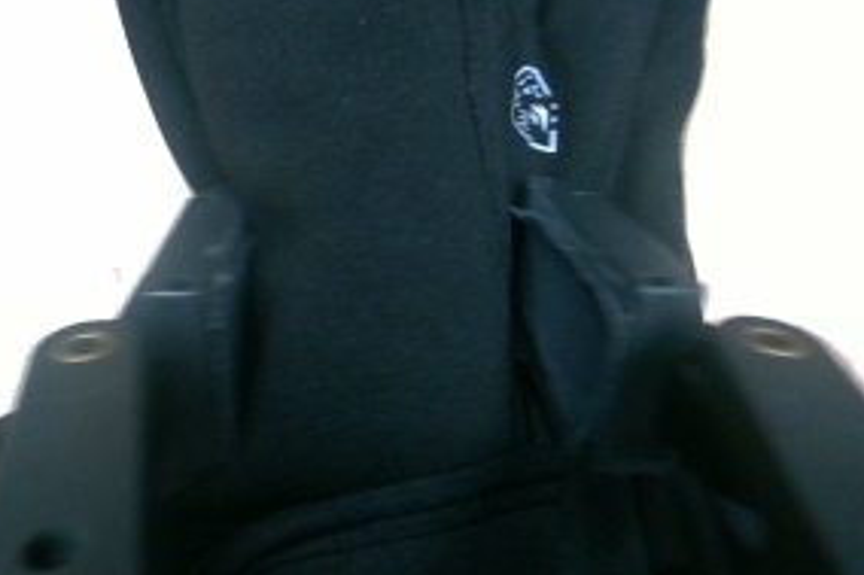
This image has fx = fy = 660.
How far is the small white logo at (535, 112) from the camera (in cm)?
11.3
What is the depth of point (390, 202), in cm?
9.8
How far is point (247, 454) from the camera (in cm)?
9.5
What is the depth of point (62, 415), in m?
0.063
